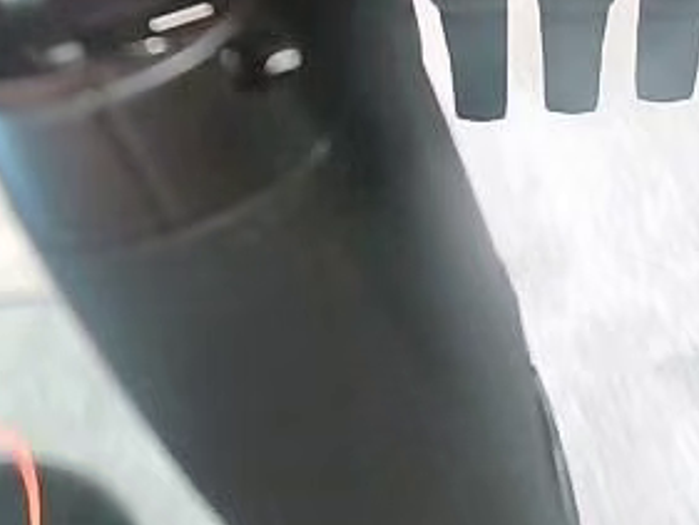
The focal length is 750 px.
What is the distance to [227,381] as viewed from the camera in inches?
2.61

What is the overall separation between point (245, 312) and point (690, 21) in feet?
0.280

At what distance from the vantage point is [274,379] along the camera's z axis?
6.6cm

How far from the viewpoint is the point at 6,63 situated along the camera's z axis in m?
0.059

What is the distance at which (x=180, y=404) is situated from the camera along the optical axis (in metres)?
0.068

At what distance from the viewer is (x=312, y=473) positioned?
7.2 cm

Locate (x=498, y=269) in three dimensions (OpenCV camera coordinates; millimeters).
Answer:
(15, 1, 77)

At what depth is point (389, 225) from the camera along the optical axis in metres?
0.063

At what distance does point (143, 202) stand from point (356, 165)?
15mm

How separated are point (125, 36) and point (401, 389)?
36mm

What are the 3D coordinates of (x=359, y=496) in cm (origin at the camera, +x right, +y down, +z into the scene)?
(0.1, 2.1, 7.4)

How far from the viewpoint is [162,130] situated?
2.16 inches

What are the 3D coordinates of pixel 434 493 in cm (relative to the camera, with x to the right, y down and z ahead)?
(0.8, 2.2, 7.5)

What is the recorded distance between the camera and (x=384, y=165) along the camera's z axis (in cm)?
6.2

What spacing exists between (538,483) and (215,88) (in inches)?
2.14

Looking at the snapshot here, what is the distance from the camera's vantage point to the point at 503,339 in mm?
76

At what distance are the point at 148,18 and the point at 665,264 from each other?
0.570 meters
